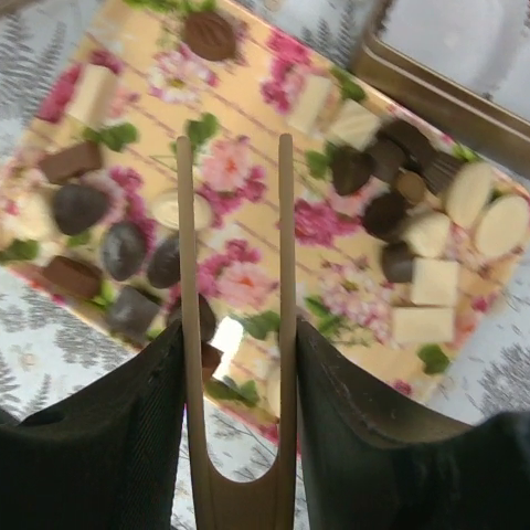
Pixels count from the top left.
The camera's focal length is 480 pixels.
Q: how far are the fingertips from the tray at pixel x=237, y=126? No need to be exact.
18 centimeters
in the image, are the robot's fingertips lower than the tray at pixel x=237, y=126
yes
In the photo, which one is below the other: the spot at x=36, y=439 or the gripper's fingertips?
the spot at x=36, y=439
